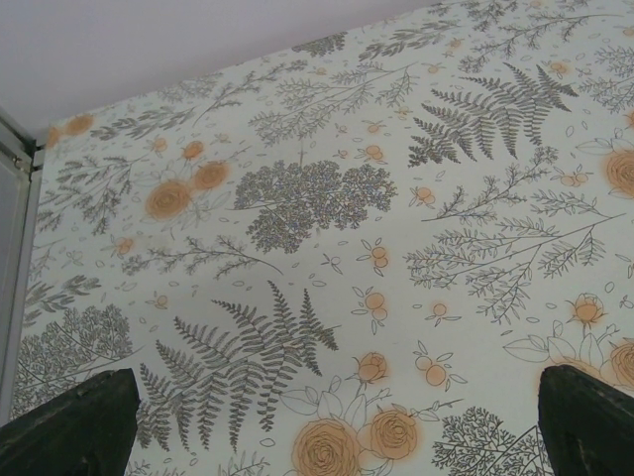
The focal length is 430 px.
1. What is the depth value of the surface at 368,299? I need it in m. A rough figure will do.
0.29
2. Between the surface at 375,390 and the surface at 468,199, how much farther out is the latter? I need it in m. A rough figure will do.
0.06
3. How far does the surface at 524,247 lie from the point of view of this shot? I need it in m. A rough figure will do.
0.29
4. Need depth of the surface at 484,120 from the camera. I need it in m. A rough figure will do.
0.35
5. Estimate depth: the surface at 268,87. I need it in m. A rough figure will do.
0.42
